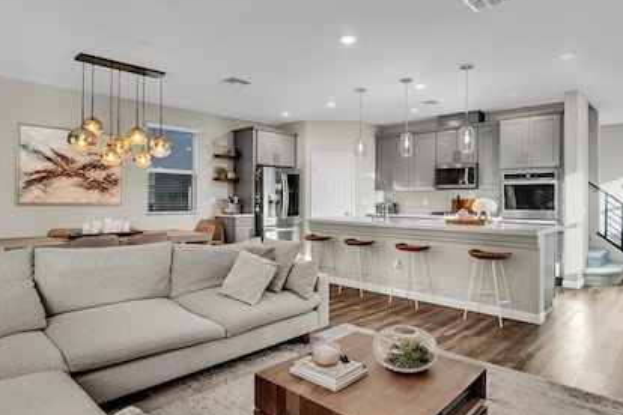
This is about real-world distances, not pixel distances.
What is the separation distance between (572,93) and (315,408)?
551 centimetres

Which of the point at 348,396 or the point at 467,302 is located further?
the point at 467,302

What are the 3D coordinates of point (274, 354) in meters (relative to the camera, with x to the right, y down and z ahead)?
(-0.28, 1.15, 3.35)

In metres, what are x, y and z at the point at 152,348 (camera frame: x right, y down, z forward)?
(-0.95, 0.84, 2.59)

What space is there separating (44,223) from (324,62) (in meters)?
4.17

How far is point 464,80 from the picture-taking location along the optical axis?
512cm

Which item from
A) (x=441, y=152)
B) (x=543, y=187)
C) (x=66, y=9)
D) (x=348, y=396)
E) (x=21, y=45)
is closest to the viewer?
(x=348, y=396)

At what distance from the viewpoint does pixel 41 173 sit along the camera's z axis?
5551 millimetres

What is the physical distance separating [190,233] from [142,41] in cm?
234

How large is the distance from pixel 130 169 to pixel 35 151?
1208 mm

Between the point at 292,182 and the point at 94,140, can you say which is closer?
the point at 94,140

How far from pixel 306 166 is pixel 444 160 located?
251cm

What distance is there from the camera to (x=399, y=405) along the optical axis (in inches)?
71.6

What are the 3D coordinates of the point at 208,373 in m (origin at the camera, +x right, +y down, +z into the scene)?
(-0.72, 1.17, 3.01)

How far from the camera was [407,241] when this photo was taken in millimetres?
5190

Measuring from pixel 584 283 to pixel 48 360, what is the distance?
21.3 ft

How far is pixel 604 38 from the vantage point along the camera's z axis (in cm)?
367

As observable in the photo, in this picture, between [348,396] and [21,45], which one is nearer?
[348,396]

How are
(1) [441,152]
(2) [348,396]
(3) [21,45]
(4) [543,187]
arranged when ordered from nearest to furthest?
1. (2) [348,396]
2. (3) [21,45]
3. (4) [543,187]
4. (1) [441,152]

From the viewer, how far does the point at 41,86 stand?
5506 millimetres

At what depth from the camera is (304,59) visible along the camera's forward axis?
441cm

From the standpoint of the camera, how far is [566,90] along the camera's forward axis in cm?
543

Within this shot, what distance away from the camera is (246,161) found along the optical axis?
7.46 m
